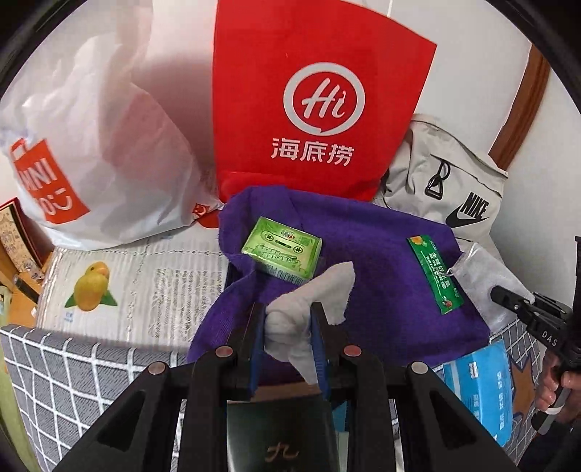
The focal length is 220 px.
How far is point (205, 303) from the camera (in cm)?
21.1
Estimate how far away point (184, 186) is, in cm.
23.0
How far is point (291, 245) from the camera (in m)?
0.232
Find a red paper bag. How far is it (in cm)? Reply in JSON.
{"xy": [312, 91], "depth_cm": 17.7}
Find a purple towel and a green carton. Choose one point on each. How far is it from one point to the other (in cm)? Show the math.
Purple towel: at (381, 261), depth ≈ 27.3 cm
Green carton: at (283, 252), depth ≈ 22.3 cm
Difference across the image ≈ 12.8 cm
Depth difference = 27.3 − 22.3 = 5.0 cm
Total distance = √(difference across the image² + depth difference²) = √(12.8² + 5.0²) = 13.7 cm
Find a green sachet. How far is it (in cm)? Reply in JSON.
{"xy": [435, 274], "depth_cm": 26.9}
